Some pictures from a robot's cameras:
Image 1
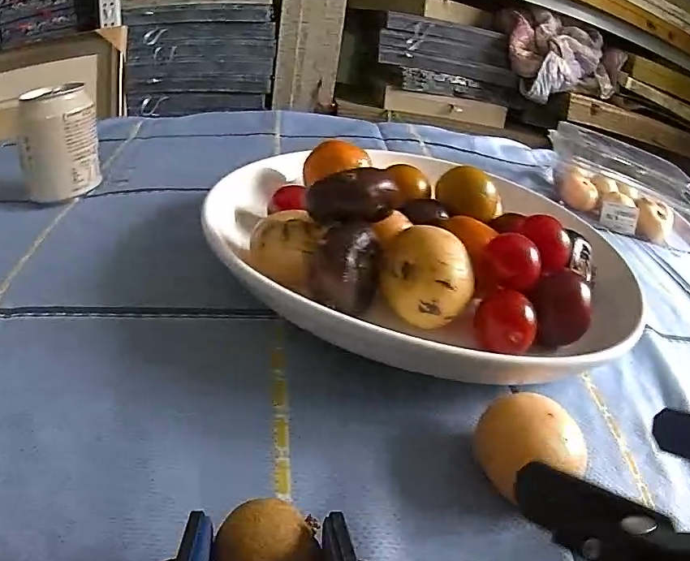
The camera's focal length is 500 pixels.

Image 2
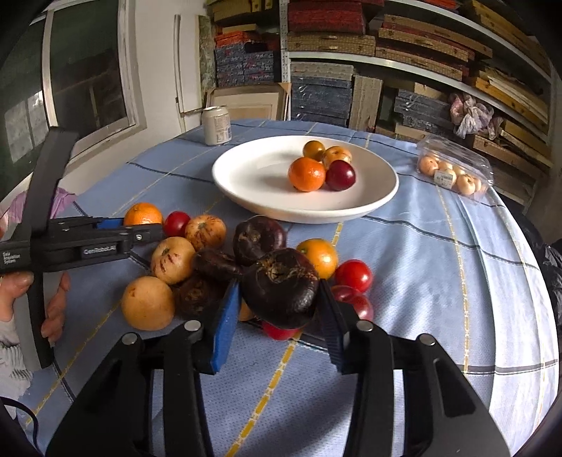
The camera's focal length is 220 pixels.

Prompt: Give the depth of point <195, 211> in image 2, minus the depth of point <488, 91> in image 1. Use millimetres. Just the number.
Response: -1037

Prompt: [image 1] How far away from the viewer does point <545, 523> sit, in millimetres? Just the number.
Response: 121

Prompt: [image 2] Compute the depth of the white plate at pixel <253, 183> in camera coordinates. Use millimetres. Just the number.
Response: 297

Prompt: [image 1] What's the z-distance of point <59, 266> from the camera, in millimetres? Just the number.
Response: 262

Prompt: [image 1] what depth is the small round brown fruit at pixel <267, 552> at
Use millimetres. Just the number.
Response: 102

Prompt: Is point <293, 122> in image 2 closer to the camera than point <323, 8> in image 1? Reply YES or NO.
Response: YES

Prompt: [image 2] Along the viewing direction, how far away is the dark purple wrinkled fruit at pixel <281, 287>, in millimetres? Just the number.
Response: 108

